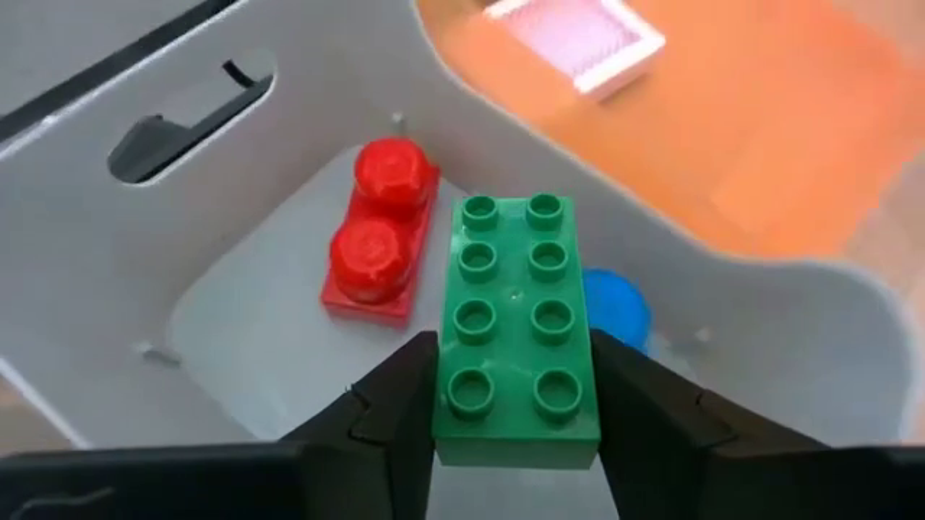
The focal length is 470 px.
Someone says the green brick seen at (516, 325) is nearer to the camera than the red brick seen at (379, 228). Are they right?
Answer: yes
Which side of the frame should the arm head for if it wants to touch the grey bin seen at (217, 312): right or left?
Answer: left
Compared with the green brick seen at (516, 325), does the red brick seen at (379, 228) need the focus ring turned more toward minimum focus?
Answer: no
